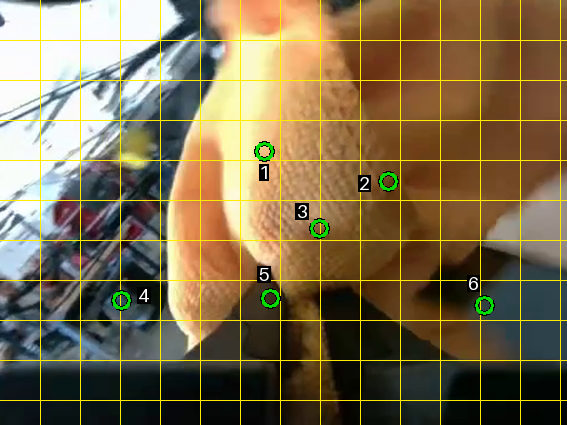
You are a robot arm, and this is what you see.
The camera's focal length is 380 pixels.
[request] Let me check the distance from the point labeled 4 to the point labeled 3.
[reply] That's roughly 3962 millimeters.
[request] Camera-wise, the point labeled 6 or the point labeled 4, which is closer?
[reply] The point labeled 6 is closer to the camera.
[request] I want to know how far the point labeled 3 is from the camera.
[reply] Maybe 87 millimeters.
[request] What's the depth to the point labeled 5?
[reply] 80 millimeters or so.
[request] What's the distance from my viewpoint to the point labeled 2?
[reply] Approximately 89 millimeters.
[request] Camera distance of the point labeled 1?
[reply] Roughly 88 millimeters from the viewpoint.
